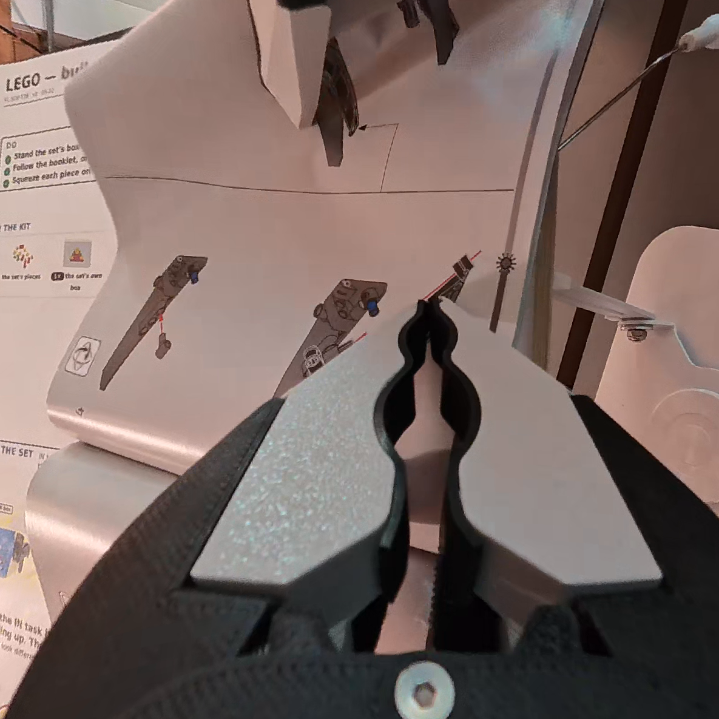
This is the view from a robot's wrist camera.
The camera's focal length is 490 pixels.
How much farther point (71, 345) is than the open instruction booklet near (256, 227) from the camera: 1.5 inches.
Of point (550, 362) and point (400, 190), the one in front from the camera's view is point (400, 190).
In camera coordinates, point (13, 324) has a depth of 11.2 inches.
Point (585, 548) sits 2.5 inches from the camera.
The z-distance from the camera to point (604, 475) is 2.9 inches.
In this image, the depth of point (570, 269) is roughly 14.2 inches.
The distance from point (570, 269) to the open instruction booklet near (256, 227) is 10.4 inches.
